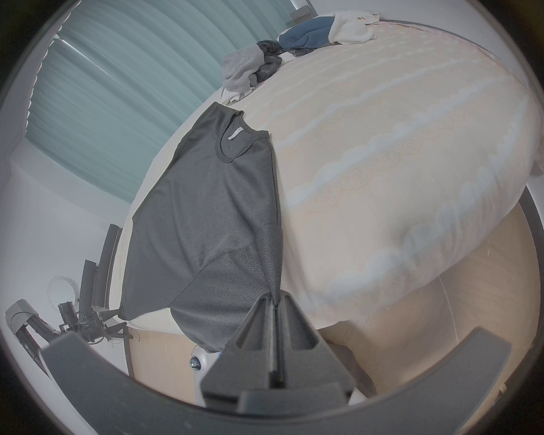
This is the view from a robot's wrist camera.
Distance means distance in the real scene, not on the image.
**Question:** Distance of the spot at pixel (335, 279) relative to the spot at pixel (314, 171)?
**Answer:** Around 0.087 m.

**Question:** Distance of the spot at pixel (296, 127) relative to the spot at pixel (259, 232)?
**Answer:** Around 0.134 m.

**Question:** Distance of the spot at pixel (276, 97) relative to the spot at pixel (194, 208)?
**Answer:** Around 0.252 m.

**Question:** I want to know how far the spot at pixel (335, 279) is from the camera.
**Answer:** Around 0.086 m.

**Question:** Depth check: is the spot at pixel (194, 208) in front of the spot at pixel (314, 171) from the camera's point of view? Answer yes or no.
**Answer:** No

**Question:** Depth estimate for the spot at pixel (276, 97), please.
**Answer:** Approximately 0.233 m.

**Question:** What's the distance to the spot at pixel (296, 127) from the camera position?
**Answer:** It's 0.160 m away.

